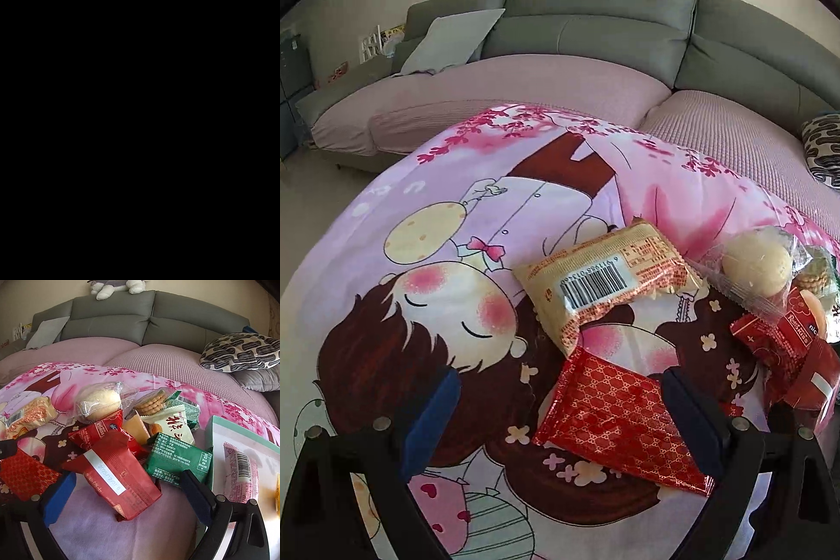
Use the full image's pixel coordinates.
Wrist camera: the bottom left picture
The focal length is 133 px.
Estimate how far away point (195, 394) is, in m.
0.258
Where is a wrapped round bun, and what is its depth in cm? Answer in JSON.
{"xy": [98, 402], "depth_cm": 15.1}
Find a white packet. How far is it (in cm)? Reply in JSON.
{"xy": [176, 424], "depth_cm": 15.6}
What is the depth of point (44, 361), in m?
0.473
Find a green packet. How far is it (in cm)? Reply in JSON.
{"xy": [178, 456], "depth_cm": 11.5}
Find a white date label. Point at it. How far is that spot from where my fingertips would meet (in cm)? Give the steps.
Where the fingertips would meet: pixel (128, 468), depth ≈ 12.9 cm
White date label: pixel (105, 472), depth ≈ 9.2 cm
Ahead = object depth − fingertip depth = 9.2 − 12.9 = -3.7 cm
Right of the fingertips ≈ -1.7 cm
Down from the fingertips ≈ -0.7 cm
Total distance = √(ahead² + right² + down²) = √((-3.7)² + (-1.7)² + (-0.7)²) = 4.1 cm
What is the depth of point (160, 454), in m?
0.114
